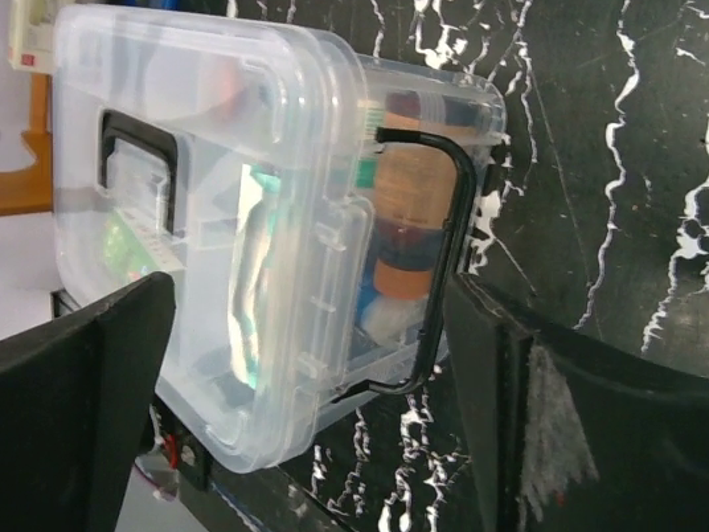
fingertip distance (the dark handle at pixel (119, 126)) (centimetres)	14.2
